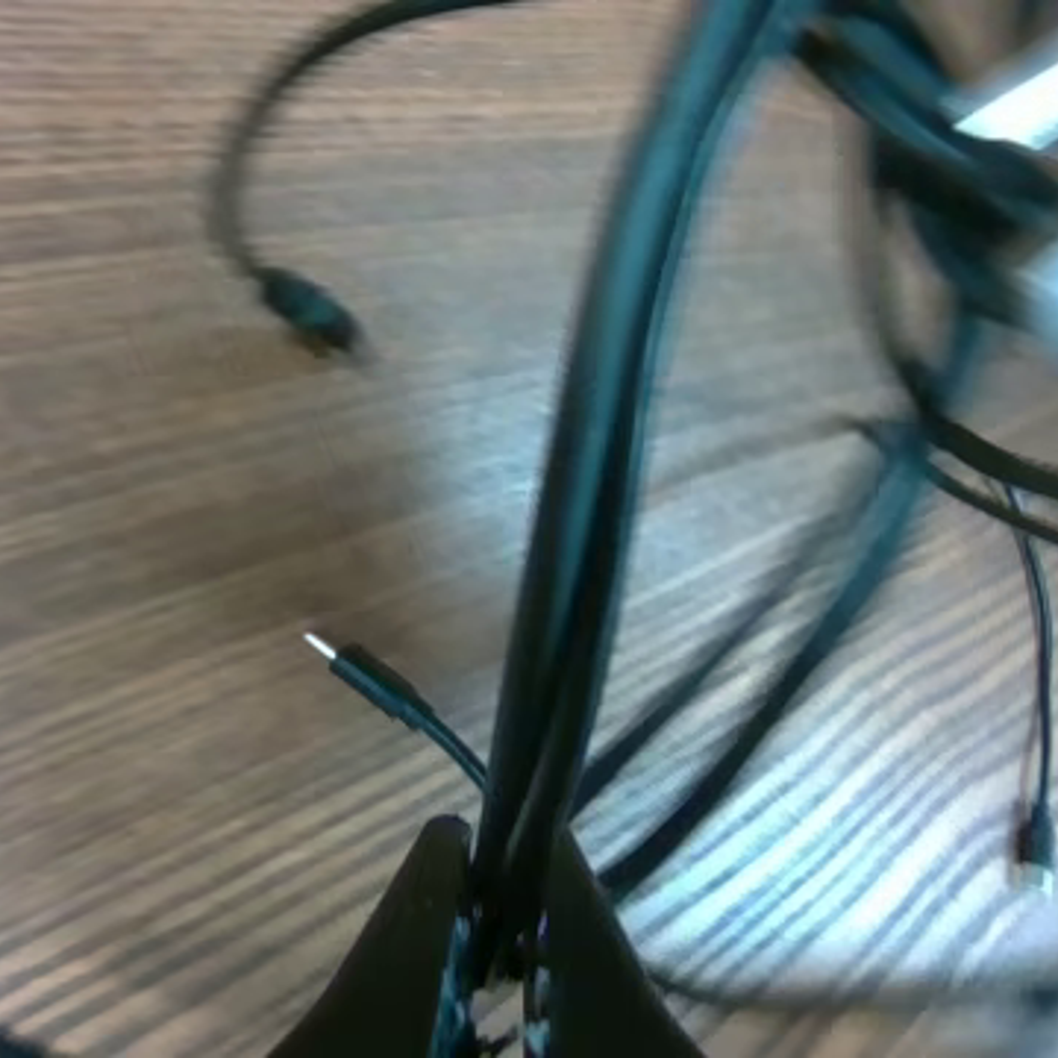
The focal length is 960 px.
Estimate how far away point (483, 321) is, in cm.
22.4
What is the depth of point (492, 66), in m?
0.239
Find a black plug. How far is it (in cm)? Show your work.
Location: (298, 298)
Edge pixels: (261, 269), (356, 348)
Apparent span = sqrt((356 - 261)^2 + (348 - 269)^2) = 124 px
True span: about 2.5 cm
Distance = focal length * true span / apparent span = 960 * 2.5 / 124 = 19.4 cm
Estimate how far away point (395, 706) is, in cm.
19.5
